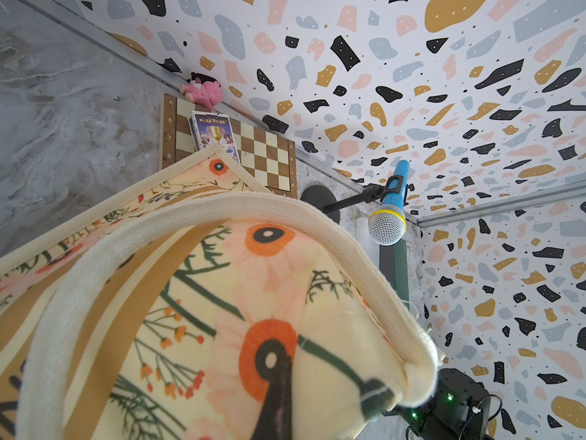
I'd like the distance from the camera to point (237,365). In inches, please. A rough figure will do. 4
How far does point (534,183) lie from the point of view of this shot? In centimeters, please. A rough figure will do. 64
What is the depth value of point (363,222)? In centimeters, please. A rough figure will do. 66
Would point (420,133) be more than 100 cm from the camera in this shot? No
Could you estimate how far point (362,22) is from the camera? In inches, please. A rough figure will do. 13
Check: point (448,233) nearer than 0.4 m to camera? No
